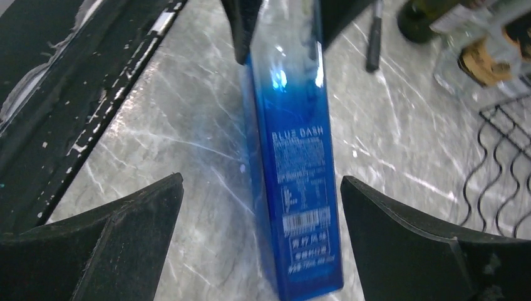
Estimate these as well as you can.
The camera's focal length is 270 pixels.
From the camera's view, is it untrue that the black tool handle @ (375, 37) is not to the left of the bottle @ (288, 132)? No
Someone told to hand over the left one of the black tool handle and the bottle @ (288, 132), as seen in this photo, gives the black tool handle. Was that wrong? Yes
